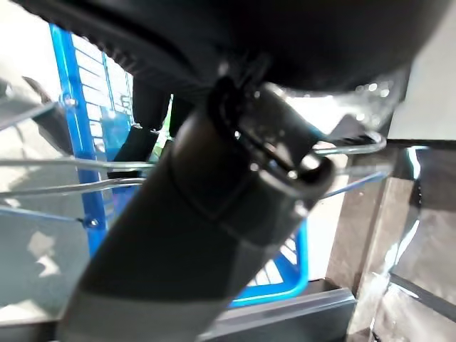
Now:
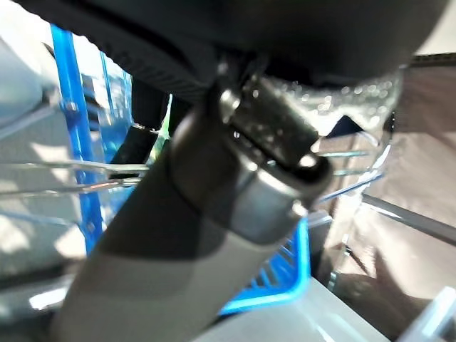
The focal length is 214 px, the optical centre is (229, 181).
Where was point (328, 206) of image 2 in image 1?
[351, 284]
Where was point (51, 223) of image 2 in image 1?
[61, 281]
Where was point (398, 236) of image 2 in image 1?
[434, 329]
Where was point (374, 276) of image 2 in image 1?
out of view
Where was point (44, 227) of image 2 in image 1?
[54, 285]
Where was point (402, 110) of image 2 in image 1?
[430, 187]
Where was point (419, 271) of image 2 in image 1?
out of view
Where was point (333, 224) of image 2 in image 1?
[357, 306]
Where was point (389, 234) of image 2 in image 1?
[423, 324]
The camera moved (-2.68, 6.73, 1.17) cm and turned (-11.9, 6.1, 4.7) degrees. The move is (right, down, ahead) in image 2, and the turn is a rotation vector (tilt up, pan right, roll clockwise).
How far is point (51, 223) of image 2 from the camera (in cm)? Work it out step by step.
Same point in image 1: (61, 281)
Lens distortion: small
Without the rotation = (61, 281) rotated by (11.9, -6.1, -4.7) degrees = (44, 251)
Disparity in y = 251 - 223 = 28 px
Pixels from centre = 251 - 181 = 70 px
Depth = (focal length × move down - pixels from centre × move ahead) / disparity = (214 × 6.73 - 70 × 1.17) / 28 = (1440.22 - 81.9) / 28 = 1358.32 / 28 = 48.5 cm
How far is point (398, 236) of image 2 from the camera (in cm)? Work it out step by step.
Same point in image 1: (434, 329)
Lens distortion: too large to triangulate
Depth by eye ≈ 88.8 cm
